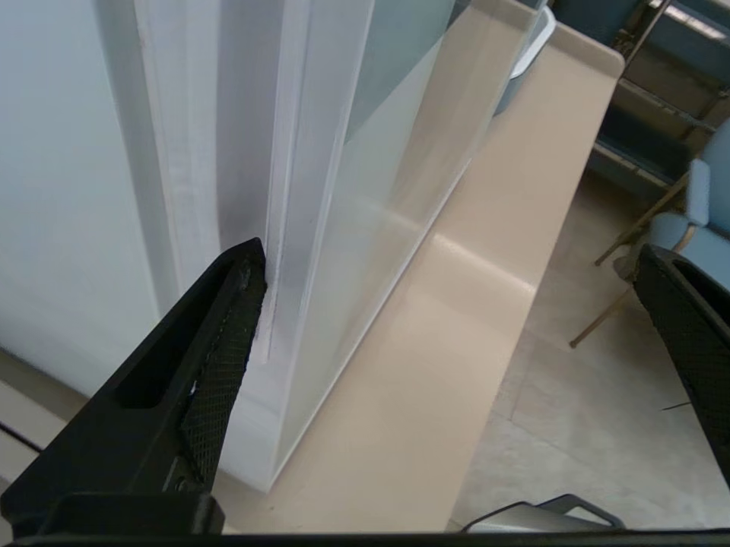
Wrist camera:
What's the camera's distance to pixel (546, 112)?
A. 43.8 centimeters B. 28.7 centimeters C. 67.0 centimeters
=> C
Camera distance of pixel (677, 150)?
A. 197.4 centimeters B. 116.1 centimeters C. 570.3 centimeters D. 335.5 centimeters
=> A
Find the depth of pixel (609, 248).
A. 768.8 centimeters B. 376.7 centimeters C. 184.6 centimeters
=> C
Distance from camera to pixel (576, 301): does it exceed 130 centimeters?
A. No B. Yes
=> B
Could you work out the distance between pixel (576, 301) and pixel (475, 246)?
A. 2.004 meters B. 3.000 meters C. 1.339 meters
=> C
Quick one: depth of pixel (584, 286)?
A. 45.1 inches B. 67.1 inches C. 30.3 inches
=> B
